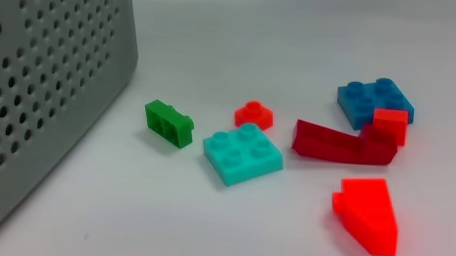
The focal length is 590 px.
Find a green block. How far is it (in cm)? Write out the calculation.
Location: (166, 122)
Endpoints: (145, 107), (191, 138)
Size in pixels = √((191 - 145)² + (138 - 107)²) = 55 px
Actual size ≈ 3.3 cm
Distance from the camera = focal length × actual size / size in pixels = 590 × 3.3 / 55 = 35.4 cm
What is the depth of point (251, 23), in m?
0.456
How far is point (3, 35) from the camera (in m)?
0.267
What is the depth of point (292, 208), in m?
0.280
